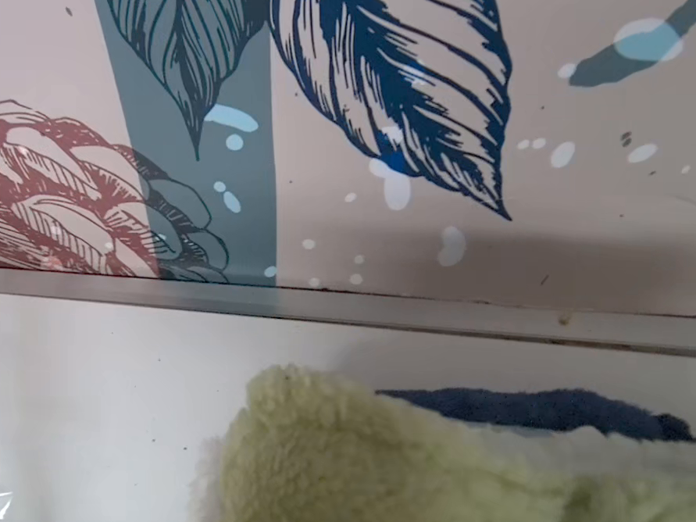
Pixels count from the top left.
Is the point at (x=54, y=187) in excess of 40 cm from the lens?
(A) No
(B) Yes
A
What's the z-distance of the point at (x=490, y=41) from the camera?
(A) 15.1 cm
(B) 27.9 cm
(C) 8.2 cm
B
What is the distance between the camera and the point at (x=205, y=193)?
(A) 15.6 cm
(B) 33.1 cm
B
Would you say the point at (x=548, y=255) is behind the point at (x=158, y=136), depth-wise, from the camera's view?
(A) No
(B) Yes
B
